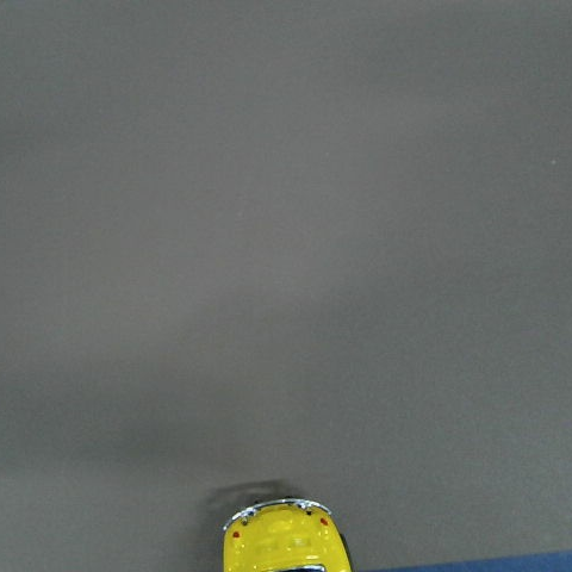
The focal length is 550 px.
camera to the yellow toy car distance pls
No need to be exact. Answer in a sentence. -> The depth of the yellow toy car is 20 centimeters.
